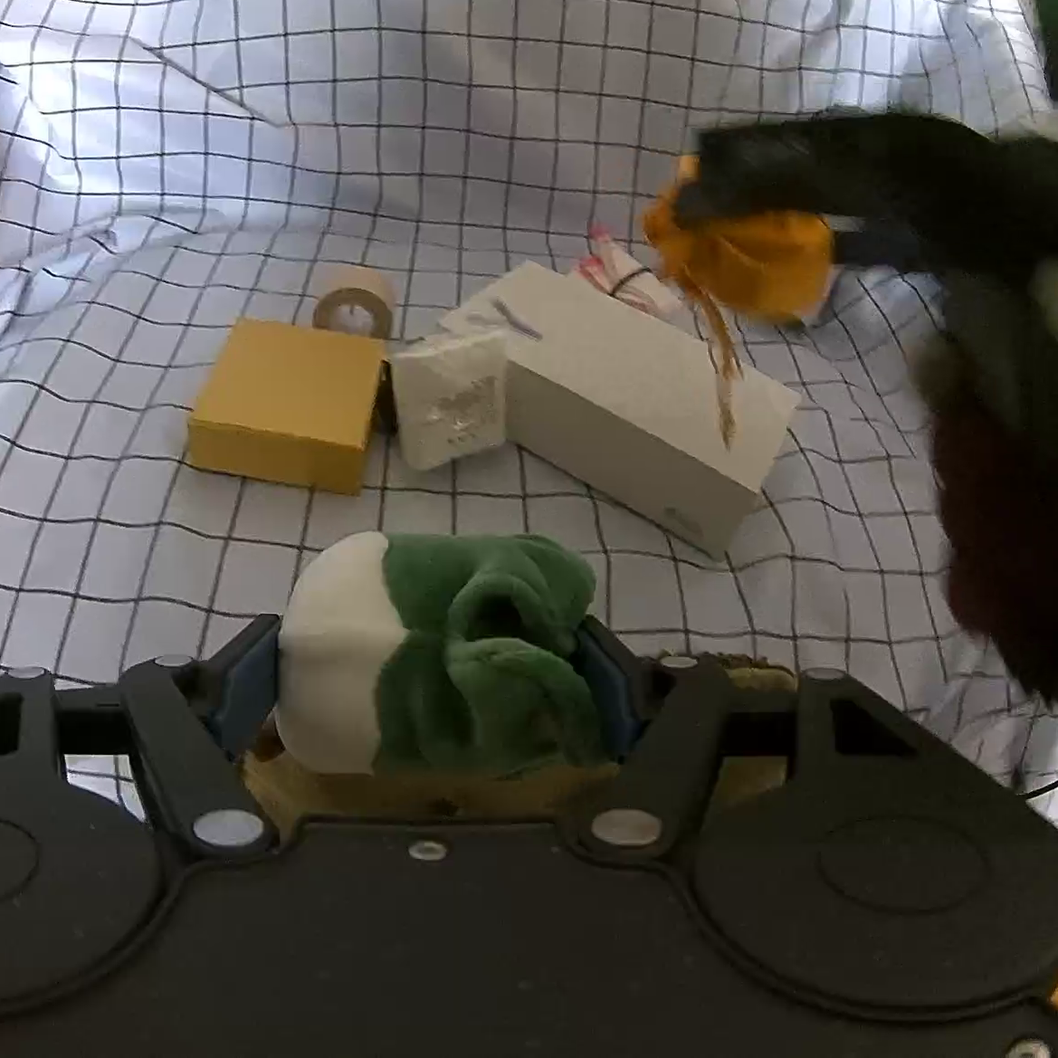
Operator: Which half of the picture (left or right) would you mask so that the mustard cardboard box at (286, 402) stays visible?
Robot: Right.
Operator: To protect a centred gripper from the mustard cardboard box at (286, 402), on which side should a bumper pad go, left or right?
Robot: Left.
